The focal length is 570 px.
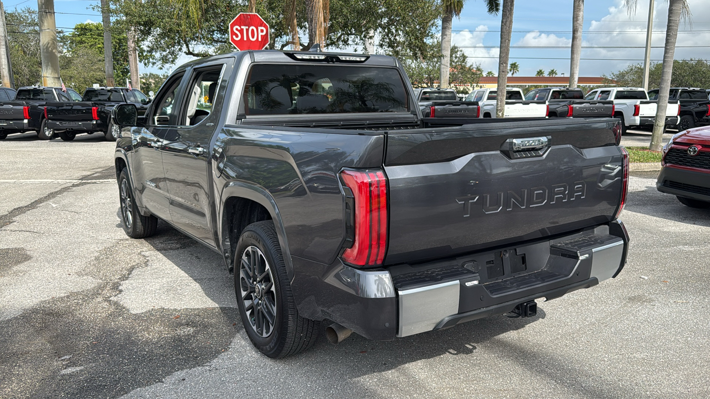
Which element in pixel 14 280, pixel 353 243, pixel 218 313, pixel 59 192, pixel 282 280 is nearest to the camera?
pixel 353 243

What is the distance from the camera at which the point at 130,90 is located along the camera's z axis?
823 inches

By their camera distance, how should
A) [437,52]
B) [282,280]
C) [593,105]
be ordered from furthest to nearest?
1. [437,52]
2. [593,105]
3. [282,280]

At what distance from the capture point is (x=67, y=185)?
9.97 meters

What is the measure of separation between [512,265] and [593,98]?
22.4 meters

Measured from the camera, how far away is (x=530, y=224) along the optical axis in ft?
10.1

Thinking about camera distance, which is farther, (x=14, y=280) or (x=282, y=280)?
(x=14, y=280)

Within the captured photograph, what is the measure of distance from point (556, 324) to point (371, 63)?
8.24 feet

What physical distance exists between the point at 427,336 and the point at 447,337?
0.43 ft

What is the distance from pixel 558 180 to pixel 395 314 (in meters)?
1.21

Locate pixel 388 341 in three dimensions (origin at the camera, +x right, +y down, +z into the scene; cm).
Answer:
(22, 94, 375)

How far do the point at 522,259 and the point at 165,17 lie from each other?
1965cm

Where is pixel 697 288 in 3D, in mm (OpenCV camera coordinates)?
(2813, 736, 4674)

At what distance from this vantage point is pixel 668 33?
13.0 m

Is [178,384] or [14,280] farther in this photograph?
[14,280]

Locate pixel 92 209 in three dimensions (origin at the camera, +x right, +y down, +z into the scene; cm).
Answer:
(-369, 14, 800)

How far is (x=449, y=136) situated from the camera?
271cm

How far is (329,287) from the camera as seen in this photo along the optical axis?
111 inches

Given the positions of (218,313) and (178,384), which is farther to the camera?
(218,313)

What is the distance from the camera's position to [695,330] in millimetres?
3856

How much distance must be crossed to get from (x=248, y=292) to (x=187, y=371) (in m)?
0.60

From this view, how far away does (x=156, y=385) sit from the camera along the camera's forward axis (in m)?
3.16

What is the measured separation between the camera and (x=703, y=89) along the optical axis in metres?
23.5
